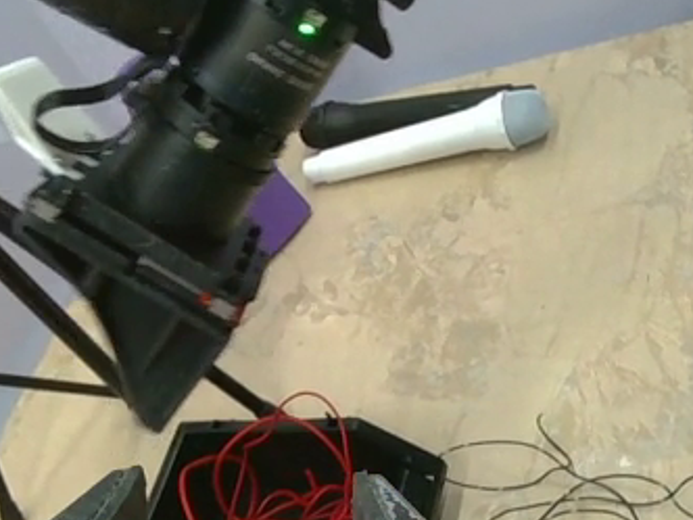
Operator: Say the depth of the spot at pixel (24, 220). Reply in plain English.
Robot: From the lens, the spot at pixel (24, 220) is about 0.316 metres away.
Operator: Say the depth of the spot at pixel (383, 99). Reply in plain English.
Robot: From the lens, the spot at pixel (383, 99) is about 0.892 metres away.
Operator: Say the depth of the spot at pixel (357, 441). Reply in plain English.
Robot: From the lens, the spot at pixel (357, 441) is about 0.492 metres away.
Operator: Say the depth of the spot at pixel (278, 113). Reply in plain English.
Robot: From the lens, the spot at pixel (278, 113) is about 0.313 metres away.
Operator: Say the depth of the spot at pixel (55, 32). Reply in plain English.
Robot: From the lens, the spot at pixel (55, 32) is about 0.964 metres away.
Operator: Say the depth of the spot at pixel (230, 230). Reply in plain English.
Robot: From the lens, the spot at pixel (230, 230) is about 0.341 metres away.
